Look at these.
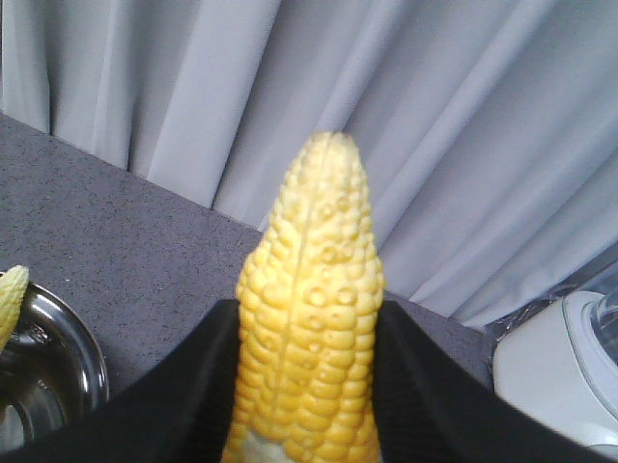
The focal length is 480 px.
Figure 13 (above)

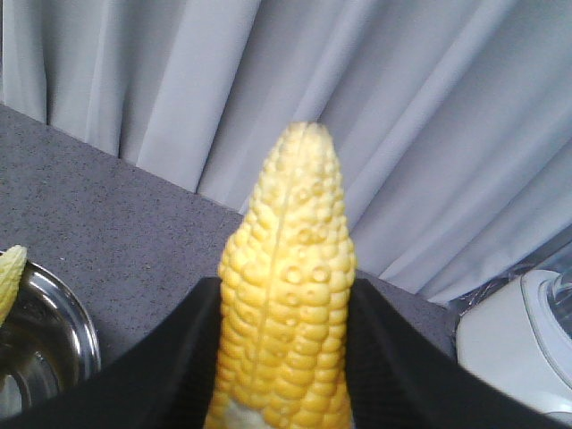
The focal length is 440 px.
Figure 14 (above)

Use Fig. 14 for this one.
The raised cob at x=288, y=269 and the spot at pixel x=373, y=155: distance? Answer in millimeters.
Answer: ~496 mm
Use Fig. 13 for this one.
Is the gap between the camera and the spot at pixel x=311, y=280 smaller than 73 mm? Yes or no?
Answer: no
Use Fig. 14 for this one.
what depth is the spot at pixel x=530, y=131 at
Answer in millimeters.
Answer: That's 523 mm.
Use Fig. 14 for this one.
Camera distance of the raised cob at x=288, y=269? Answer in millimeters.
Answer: I'd estimate 106 mm.
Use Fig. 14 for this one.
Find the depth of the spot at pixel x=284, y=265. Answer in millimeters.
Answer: I'd say 107 mm.
